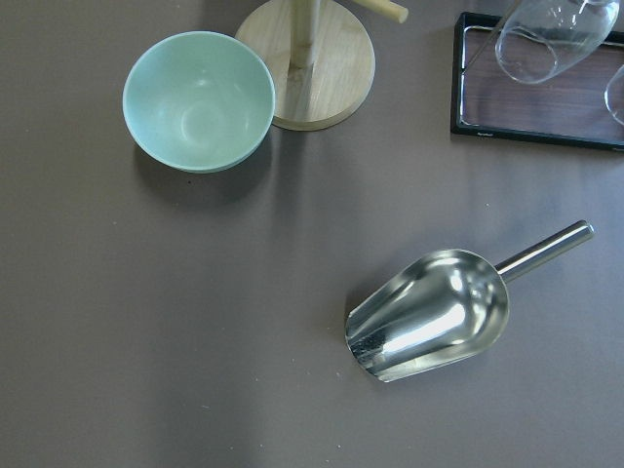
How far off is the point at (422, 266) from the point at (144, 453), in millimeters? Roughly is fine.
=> 301
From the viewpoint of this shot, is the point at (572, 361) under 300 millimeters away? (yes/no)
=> No
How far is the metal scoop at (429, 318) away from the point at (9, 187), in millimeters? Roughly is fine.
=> 420
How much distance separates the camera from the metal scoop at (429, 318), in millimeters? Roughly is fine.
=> 414
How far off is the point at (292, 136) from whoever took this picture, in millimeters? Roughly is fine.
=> 464
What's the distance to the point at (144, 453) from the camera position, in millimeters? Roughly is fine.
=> 402
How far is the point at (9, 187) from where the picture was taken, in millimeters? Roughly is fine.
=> 436
